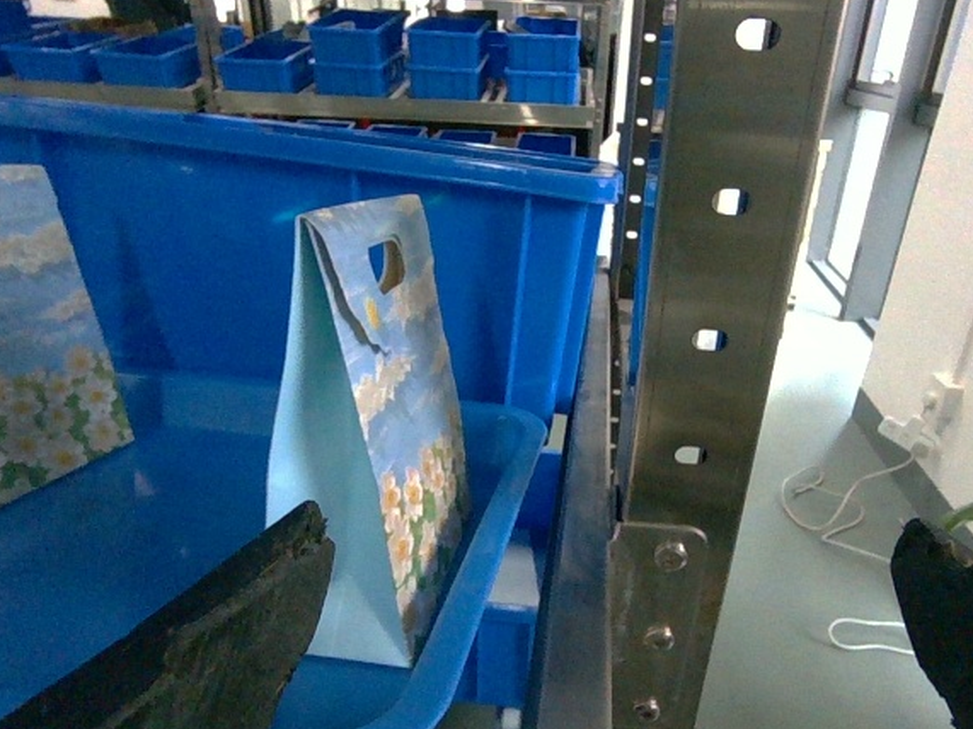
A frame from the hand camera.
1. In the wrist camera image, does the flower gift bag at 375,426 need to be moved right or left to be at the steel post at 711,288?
right
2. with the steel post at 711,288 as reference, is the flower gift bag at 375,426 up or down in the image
down
